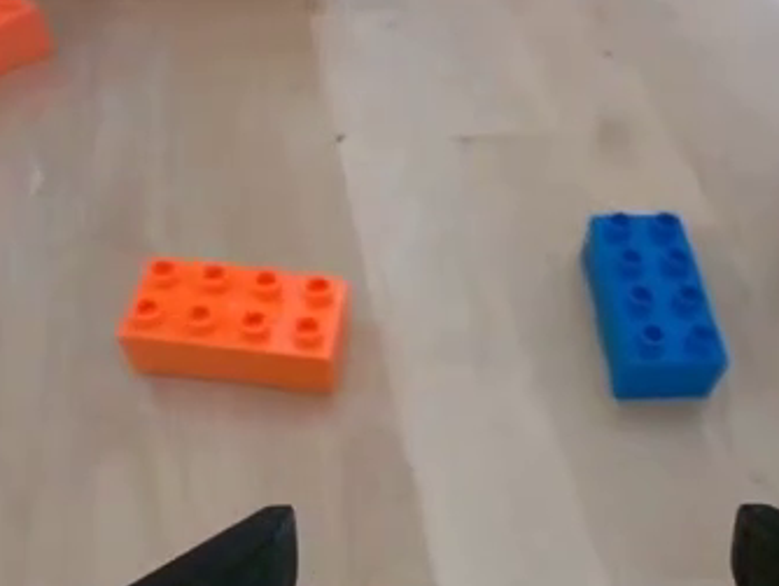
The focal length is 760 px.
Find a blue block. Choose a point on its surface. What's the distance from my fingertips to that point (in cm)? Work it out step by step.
Where the fingertips would meet: at (514, 536), depth ~ 10.9 cm
Blue block: at (656, 302), depth ~ 23.9 cm
Forward = object depth - fingertip depth = 23.9 - 10.9 = 13.0 cm
Right of the fingertips ~ 5.7 cm
Down from the fingertips ~ -5.1 cm
Straight-line distance = sqrt(forward**2 + right**2 + down**2) = sqrt(13.0**2 + 5.7**2 + (-5.1)**2) = 15.1 cm
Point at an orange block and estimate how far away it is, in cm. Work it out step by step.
Pixel: (232, 325)
Edge pixels: (126, 311), (346, 337)
Size in pixels = sqrt((346 - 126)**2 + (337 - 311)**2) = 222 px
Actual size ~ 6.4 cm
Depth = focal length * actual size / size in pixels = 760 * 6.4 / 222 = 21.9 cm
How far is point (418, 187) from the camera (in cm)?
29.0
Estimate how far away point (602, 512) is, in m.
0.22
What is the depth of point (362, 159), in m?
0.30
